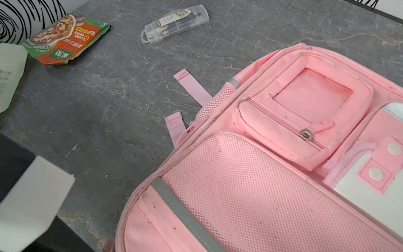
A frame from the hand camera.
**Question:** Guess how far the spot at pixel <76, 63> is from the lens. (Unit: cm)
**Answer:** 52.6 centimeters

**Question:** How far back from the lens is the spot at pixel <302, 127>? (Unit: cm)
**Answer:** 24.2 centimeters

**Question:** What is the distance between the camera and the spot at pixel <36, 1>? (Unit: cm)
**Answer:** 64.4 centimeters

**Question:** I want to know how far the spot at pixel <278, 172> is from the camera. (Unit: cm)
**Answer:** 20.2 centimeters

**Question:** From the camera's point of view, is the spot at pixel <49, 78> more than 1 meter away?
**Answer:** nope

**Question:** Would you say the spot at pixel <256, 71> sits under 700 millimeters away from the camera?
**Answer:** yep

